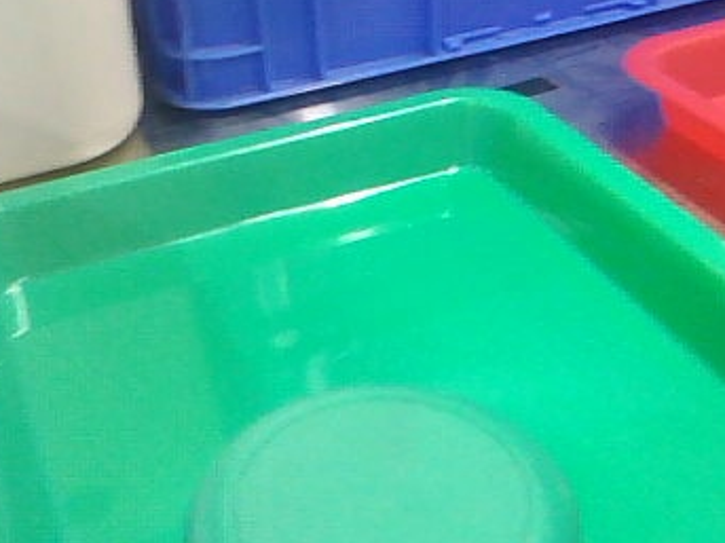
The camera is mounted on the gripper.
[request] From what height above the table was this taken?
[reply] The lens's height over the table is 220 mm.
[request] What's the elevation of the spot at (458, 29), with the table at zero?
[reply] Measured up from the table, the spot at (458, 29) is at 17 mm.
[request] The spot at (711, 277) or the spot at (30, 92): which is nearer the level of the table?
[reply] The one that's lower is the spot at (711, 277).
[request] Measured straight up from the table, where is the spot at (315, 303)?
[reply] Relative to the table, the height of the spot at (315, 303) is 0 mm.
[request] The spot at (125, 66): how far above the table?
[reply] Relative to the table, the height of the spot at (125, 66) is 40 mm.
